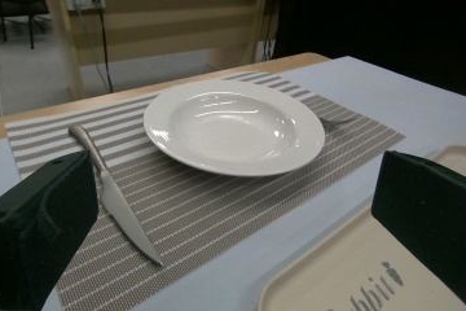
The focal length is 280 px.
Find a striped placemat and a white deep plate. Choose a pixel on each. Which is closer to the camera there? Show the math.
Striped placemat: at (202, 209), depth ~ 26.9 cm
White deep plate: at (234, 126), depth ~ 37.7 cm
Comparison: 26.9 < 37.7
Closer: striped placemat
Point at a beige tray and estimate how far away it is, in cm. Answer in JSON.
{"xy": [346, 277], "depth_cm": 21.8}
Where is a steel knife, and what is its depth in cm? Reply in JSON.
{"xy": [114, 197], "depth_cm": 27.1}
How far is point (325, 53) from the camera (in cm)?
134.0
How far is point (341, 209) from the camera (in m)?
0.280
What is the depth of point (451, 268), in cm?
7.0
